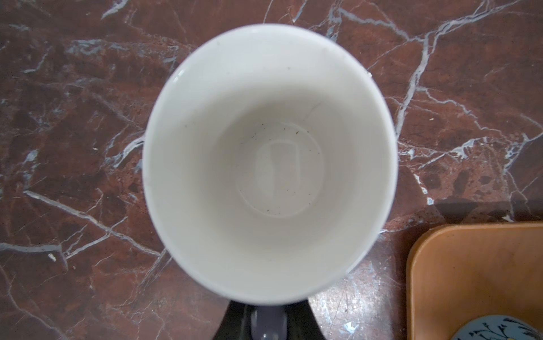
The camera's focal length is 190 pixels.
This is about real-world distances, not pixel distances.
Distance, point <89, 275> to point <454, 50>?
0.367 m
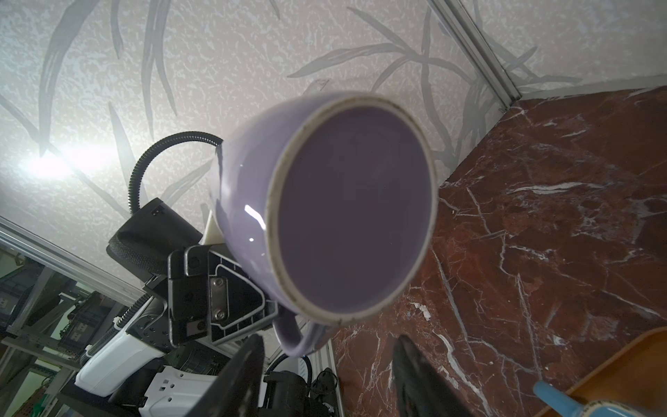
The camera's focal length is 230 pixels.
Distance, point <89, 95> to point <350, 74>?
0.578 m
